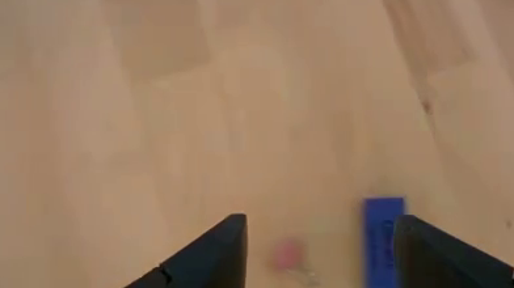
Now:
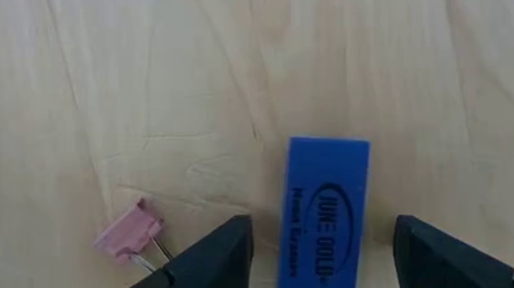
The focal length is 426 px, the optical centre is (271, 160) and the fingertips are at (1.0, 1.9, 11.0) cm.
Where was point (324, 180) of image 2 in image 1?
[383, 218]
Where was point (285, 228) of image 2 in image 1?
[367, 245]
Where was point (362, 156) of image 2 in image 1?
[400, 205]
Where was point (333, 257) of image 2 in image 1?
[393, 259]
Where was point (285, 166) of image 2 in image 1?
[362, 213]
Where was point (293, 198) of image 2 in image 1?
[370, 229]
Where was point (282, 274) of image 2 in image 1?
[367, 271]
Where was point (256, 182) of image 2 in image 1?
[348, 222]
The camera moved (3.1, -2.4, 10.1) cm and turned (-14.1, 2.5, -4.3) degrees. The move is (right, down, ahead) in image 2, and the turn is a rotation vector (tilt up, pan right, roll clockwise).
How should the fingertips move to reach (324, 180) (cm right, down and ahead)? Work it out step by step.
Match in image 1: (383, 218)
Lens distortion: small
Without the rotation = (383, 218) rotated by (14.1, -2.5, 4.3) degrees = (362, 120)
Shift in y = 120 - 180 = -60 px
Pixels from centre = 120 - 160 = -40 px
Depth = (focal length · move down - pixels from centre · move ahead) / shift = (426 · (-2.4) - (-40) · 10.1) / (-60) = (-1022.4 - (-404)) / (-60) = -618.4 / (-60) = 10.3 cm
Right of the camera = (x - centre x) · depth / focal length = (324 - 271) · 10.3 / 426 = 1.3 cm
Down from the camera = (y - centre y) · depth / focal length = (180 - 160) · 10.3 / 426 = 0.5 cm
Offset = (right, down, depth) - fingertips = (1.3, 0.5, 10.3) - (1.0, 1.9, 11.0) = (0.3, -1.4, -0.7) cm
Would closing now pinch that exact spot? maybe
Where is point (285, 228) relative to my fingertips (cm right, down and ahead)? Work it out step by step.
Match in image 1: (367, 245)
Lens distortion: small
Without the rotation = (367, 245) rotated by (14.1, -2.5, 4.3) degrees = (343, 145)
Shift in y = 145 - 228 = -83 px
Pixels from centre = 145 - 160 = -15 px
Depth = (focal length · move down - pixels from centre · move ahead) / shift = (426 · (-2.4) - (-15) · 10.1) / (-83) = (-1022.4 - (-151.5)) / (-83) = -870.9 / (-83) = 10.5 cm
Right of the camera = (x - centre x) · depth / focal length = (285 - 271) · 10.5 / 426 = 0.3 cm
Down from the camera = (y - centre y) · depth / focal length = (228 - 160) · 10.5 / 426 = 1.7 cm
Offset = (right, down, depth) - fingertips = (0.3, 1.7, 10.5) - (1.0, 1.9, 11.0) = (-0.7, -0.2, -0.5) cm
Would closing now pinch that exact spot? yes
